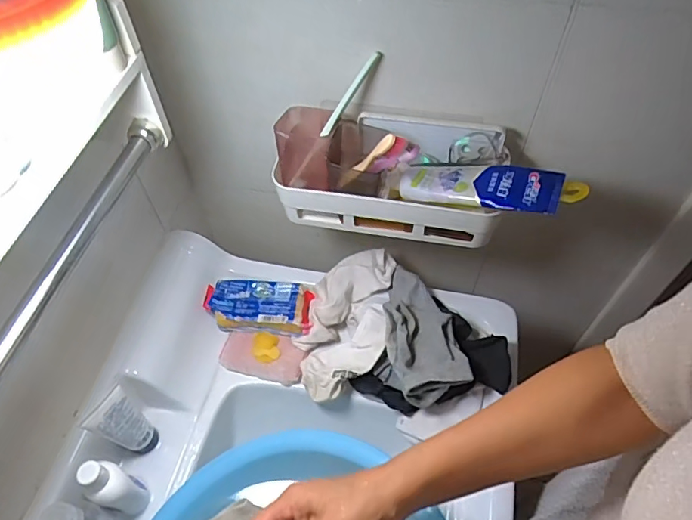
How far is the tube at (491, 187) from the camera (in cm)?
51.3
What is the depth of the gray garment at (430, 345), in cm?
61.2
